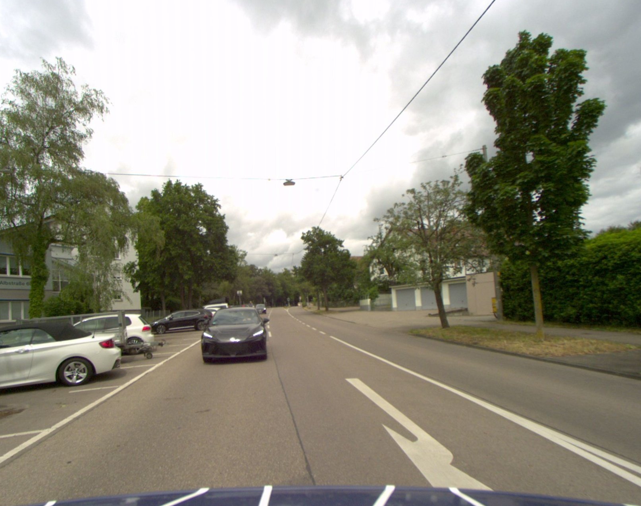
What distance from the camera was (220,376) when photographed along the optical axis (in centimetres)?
801

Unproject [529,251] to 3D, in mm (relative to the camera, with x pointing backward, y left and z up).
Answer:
(-10647, -5433, -40)

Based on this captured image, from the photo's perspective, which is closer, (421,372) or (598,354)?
(421,372)

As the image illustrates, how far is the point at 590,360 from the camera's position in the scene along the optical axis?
29.1ft

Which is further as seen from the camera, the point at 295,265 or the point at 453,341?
the point at 295,265

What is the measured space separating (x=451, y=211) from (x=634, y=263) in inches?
220

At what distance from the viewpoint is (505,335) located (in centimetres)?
1328

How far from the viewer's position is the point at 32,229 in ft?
69.3

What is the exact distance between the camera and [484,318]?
22.8 metres

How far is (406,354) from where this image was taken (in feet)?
36.2

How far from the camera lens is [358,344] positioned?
1368cm

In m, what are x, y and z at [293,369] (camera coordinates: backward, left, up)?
(-8.76, 0.71, -2.92)

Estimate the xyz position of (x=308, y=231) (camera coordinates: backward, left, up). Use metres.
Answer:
(-44.22, 1.83, 2.37)

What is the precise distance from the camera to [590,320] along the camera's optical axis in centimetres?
1396

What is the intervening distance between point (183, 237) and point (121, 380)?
98.7ft

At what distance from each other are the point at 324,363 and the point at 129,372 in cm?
529

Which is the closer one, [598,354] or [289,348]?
[598,354]

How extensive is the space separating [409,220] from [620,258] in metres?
6.38

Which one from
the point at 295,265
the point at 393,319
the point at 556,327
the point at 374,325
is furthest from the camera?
the point at 295,265

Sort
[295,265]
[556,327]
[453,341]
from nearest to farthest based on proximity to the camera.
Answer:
[453,341] < [556,327] < [295,265]

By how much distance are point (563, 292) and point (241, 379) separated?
13.3 metres

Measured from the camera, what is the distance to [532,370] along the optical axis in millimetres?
8425

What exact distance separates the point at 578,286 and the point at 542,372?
25.2ft
